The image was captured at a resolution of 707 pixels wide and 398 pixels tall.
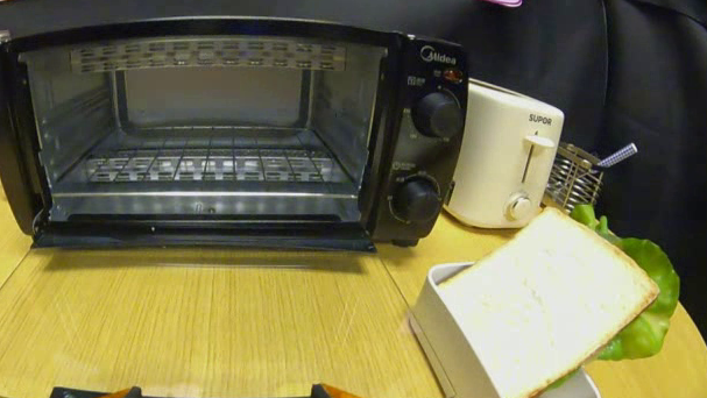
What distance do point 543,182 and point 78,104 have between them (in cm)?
44.9

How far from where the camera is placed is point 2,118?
15.6 cm

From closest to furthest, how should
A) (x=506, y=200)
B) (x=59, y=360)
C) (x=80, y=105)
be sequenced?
(x=59, y=360)
(x=80, y=105)
(x=506, y=200)

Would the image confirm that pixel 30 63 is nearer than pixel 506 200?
Yes

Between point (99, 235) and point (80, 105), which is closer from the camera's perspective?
point (99, 235)

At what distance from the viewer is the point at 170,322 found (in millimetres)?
192

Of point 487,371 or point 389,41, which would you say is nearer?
point 487,371

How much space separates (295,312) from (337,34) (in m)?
0.200

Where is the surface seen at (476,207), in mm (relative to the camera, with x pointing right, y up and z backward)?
(124, -7, -356)

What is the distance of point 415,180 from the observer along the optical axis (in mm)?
263

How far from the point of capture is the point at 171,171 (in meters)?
0.297

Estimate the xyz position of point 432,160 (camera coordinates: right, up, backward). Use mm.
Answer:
(58, 32, -261)

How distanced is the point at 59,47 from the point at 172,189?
0.508ft

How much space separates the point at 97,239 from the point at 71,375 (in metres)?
0.120

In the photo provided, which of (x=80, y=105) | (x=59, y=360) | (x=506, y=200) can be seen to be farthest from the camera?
(x=506, y=200)

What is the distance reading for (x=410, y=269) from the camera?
0.293 m

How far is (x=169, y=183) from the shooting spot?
275 mm

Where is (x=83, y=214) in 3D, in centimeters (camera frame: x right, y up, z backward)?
(-19.5, -0.9, -21.9)

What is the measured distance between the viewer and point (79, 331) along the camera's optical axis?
0.538 ft

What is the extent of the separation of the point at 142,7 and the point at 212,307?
1.910ft

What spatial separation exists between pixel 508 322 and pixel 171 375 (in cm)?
19.2

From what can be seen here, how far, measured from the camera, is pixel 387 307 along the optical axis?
246 millimetres

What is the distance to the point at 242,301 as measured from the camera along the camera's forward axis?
22.4 centimetres
